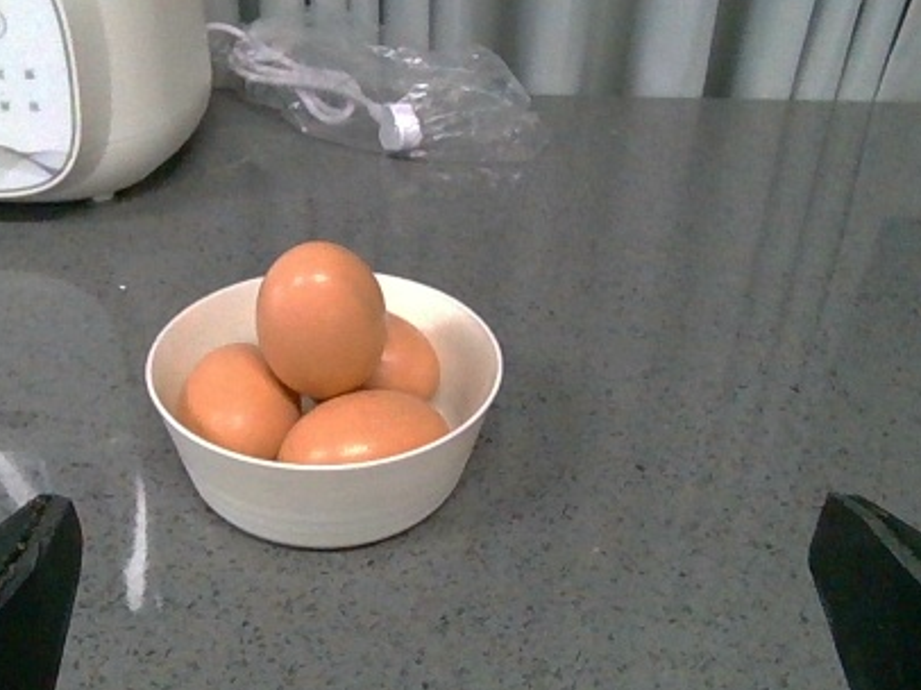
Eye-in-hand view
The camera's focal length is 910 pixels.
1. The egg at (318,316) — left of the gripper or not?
yes
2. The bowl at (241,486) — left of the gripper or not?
yes
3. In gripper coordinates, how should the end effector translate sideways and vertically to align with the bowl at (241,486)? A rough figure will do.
left by 4 cm, then down by 11 cm
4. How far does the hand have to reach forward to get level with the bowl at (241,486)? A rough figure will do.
13 cm
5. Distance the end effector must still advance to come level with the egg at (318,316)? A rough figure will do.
17 cm
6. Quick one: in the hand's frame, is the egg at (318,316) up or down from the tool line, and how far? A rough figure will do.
down by 7 cm
